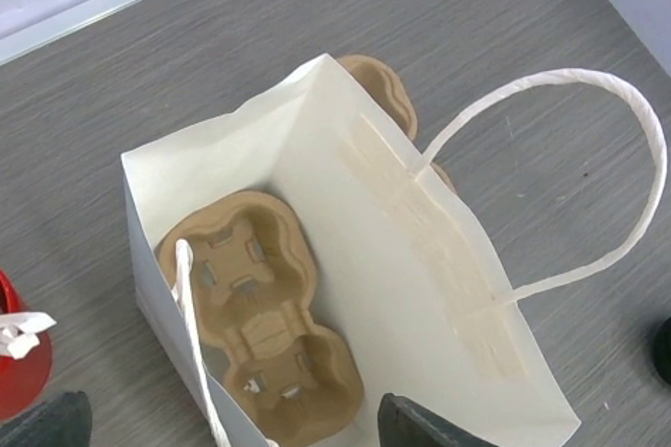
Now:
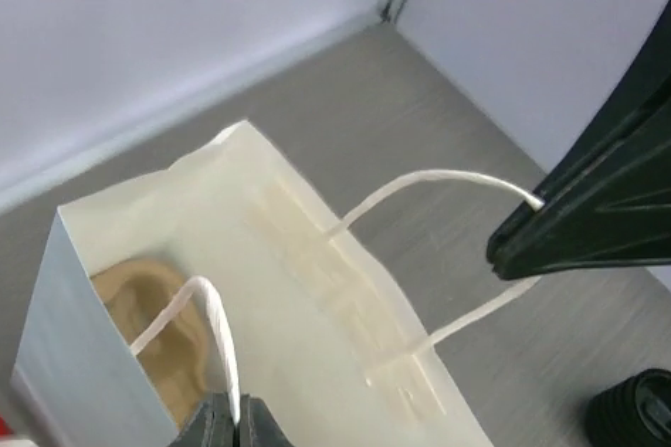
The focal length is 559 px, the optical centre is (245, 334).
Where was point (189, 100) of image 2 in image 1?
out of view
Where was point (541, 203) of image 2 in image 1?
out of view
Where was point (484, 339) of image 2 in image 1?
[553, 245]
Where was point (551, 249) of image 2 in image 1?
moved
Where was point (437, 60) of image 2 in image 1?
out of view
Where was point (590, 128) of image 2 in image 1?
out of view
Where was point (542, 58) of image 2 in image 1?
out of view
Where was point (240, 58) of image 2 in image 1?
out of view
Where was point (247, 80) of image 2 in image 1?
out of view
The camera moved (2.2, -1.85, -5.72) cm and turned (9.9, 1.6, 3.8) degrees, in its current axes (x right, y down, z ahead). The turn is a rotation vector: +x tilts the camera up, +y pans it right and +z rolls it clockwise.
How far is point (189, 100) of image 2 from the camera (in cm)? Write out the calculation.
Match in image 1: out of view, so can't triangulate
Estimated depth ~ 72.2 cm
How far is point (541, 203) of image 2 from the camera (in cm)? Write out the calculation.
Match in image 1: out of view, so can't triangulate
Estimated depth ~ 20.1 cm
